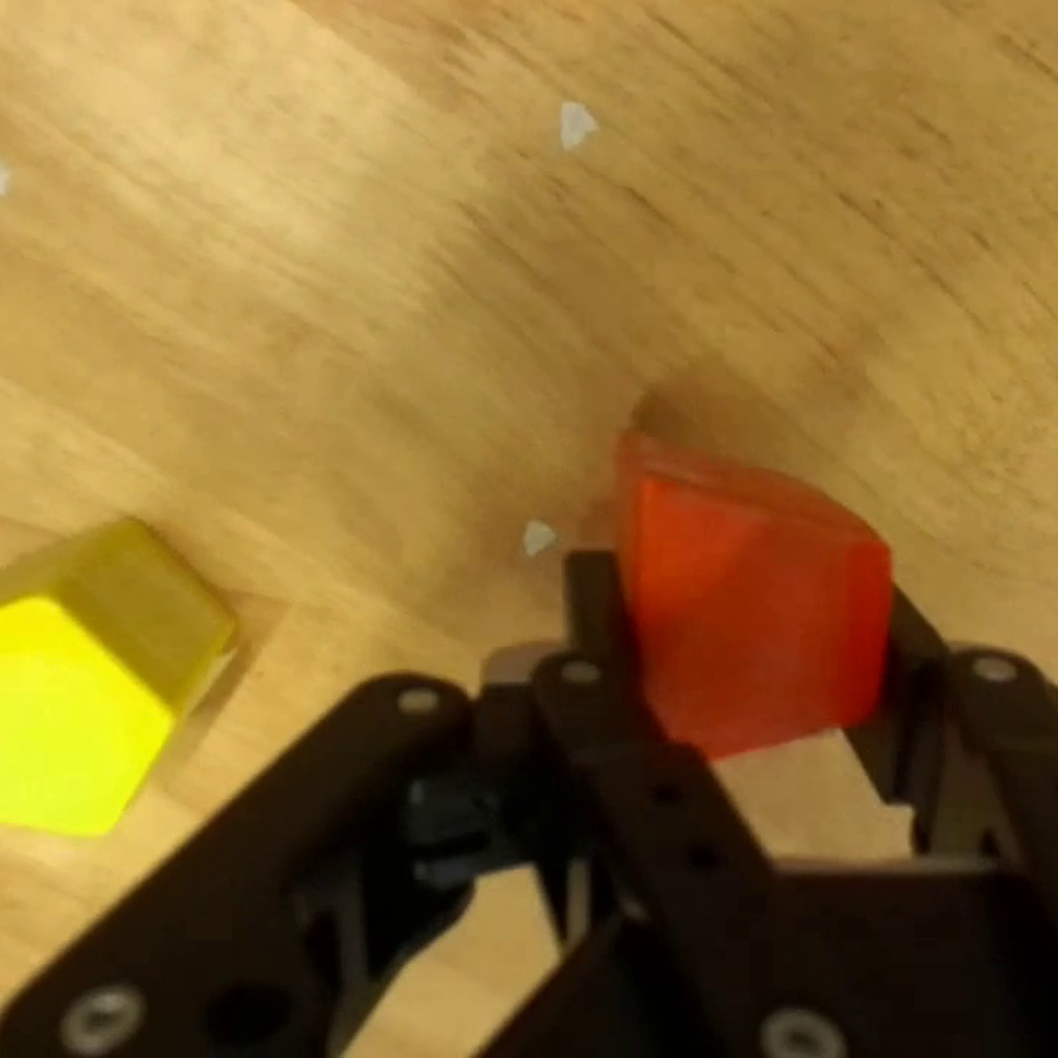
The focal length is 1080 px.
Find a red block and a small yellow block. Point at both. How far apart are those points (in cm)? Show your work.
Red block: at (756, 563), depth ≈ 13.9 cm
Small yellow block: at (58, 666), depth ≈ 15.2 cm
Gap across the image ≈ 9.7 cm
Depth gap = 15.2 - 13.9 = 1.3 cm
Total distance = √(gap across the image² + depth gap²) = √(9.7² + 1.3²) = 9.8 cm
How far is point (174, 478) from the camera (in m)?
0.187
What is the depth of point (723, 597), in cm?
14.0
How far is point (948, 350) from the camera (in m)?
0.186
